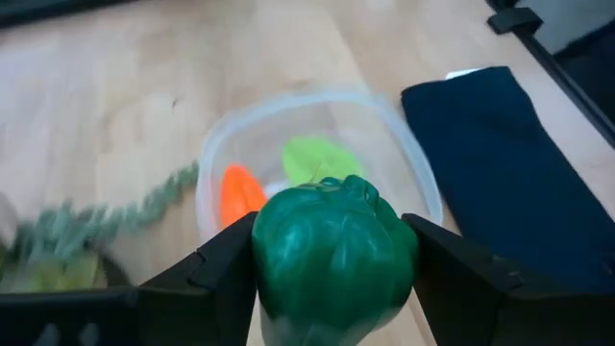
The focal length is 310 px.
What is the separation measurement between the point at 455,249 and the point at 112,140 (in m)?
0.333

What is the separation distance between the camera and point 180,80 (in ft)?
1.111

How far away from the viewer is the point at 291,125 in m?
0.290

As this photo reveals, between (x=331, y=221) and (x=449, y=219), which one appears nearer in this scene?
(x=331, y=221)

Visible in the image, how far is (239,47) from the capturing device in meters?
0.355

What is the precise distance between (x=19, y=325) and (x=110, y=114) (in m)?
0.347

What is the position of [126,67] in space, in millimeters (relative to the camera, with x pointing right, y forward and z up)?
(-209, 350, 123)

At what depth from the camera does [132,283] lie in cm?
24.8

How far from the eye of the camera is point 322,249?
0.070 meters

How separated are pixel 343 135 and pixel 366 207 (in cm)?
21.7

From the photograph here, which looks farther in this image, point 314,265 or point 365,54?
point 365,54

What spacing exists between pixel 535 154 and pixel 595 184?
0.052 m

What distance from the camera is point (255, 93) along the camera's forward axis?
12.80 inches

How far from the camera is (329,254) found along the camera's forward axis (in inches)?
2.74

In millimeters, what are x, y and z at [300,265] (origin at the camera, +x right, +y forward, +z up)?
(-2, 69, -20)

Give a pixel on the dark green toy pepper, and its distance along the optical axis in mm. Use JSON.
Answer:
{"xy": [331, 255], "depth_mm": 70}

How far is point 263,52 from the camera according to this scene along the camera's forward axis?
35.0 centimetres

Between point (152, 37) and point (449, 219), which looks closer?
point (449, 219)
